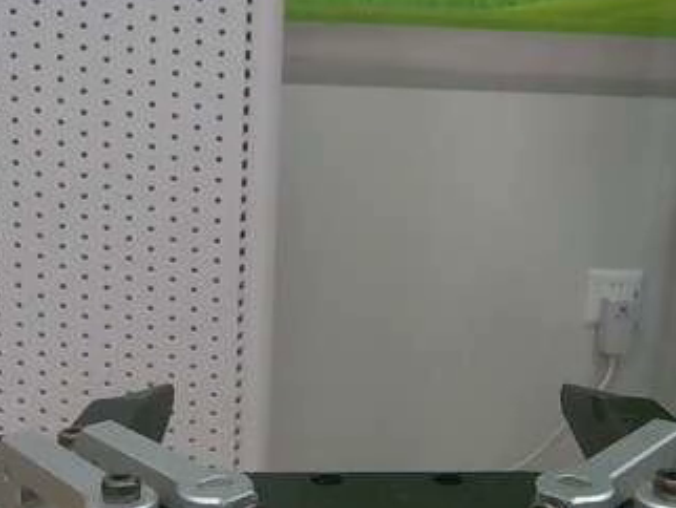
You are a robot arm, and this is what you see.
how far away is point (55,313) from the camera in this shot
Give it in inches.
25.0 inches
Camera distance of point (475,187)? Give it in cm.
117.5 centimetres
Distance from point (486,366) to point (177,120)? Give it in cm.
76.4 centimetres
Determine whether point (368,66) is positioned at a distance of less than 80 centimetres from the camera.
no
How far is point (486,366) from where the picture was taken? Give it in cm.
124.1 centimetres
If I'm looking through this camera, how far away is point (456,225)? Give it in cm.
118.6 centimetres
